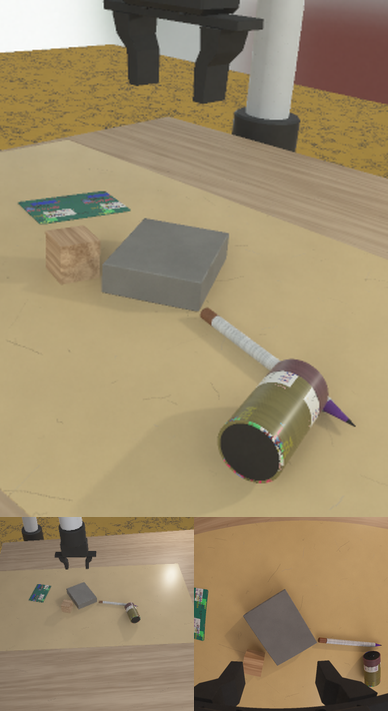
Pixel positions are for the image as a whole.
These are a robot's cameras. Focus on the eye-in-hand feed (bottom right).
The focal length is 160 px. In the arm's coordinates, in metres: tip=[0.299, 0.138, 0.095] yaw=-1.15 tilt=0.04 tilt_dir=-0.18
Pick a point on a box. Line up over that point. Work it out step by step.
Box: at (280, 627)
Where the gripper would land: (277, 631)
Error right in the image ≈ 0.004 m
Error up in the image ≈ 0.006 m
Image right, in the arm's axes = (cos(yaw), sin(yaw)) = (cos(-1.15), sin(-1.15)) = (0.408, -0.913)
Image up, in the arm's axes = (-sin(yaw), cos(yaw)) = (0.913, 0.408)
Move = error right × image right + error up × image up = 0.004 × (0.408, -0.913) + 0.006 × (0.913, 0.408) = (0.007, -0.001) m
Goal = tip + move = (0.299, 0.138) + (0.007, -0.001) = (0.306, 0.137) m
Distance to move = √(0.007² + (-0.001)²) = 0.007 m
Lined up before the move (within 0.02 m)? 0.007 < 0.02, so yes
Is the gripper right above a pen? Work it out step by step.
Pen: at (347, 642)
Where the gripper would land: (277, 631)
Error right in the image ≈ 0.114 m
Error up in the image ≈ -0.026 m
Image right, in the arm's axes = (cos(yaw), sin(yaw)) = (cos(-1.15), sin(-1.15)) = (0.408, -0.913)
Image up, in the arm's axes = (-sin(yaw), cos(yaw)) = (0.913, 0.408)
Move = error right × image right + error up × image up = 0.114 × (0.408, -0.913) + (-0.026) × (0.913, 0.408) = (0.023, -0.115) m
Goal = tip + move = (0.299, 0.138) + (0.023, -0.115) = (0.322, 0.023) m
Distance to move = √(0.023² + (-0.115)²) = 0.117 m
Lined up (within 0.02 m)? 0.117 ≥ 0.02, so no
